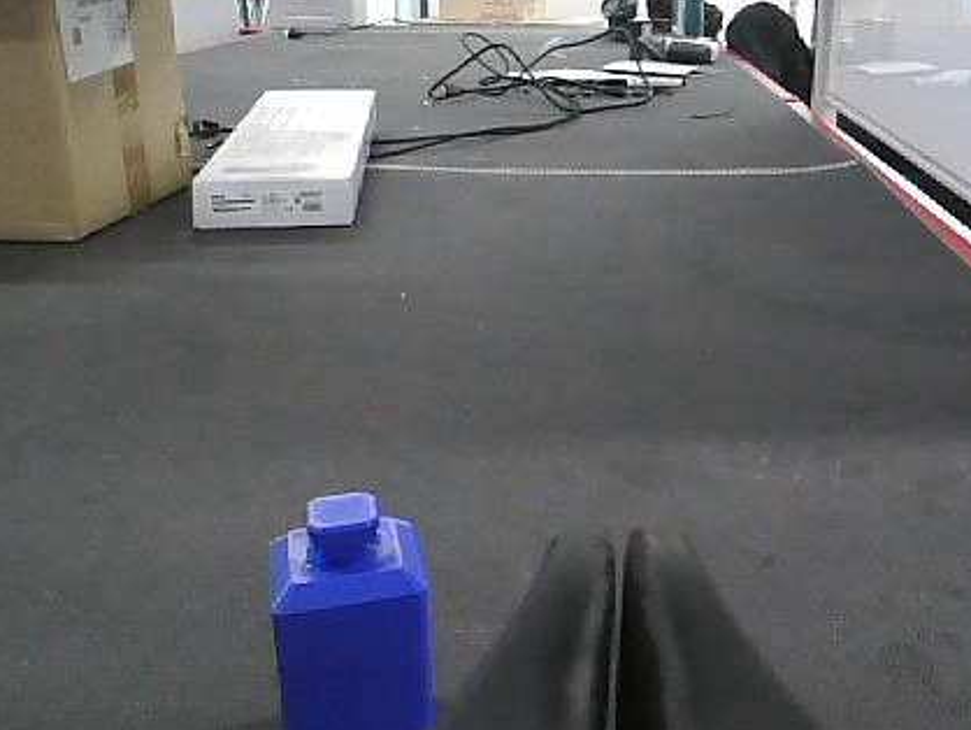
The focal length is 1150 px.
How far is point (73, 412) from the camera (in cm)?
64.2
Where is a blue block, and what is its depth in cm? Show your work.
Location: (351, 598)
Edges: (278, 651), (430, 635)
Span in pixels = sqrt((430 - 278)^2 + (651 - 635)^2) = 153 px
True span: about 4.4 cm
Depth = focal length * true span / span in pixels = 1150 * 4.4 / 153 = 33.1 cm
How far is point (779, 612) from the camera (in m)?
0.46
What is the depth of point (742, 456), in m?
0.59
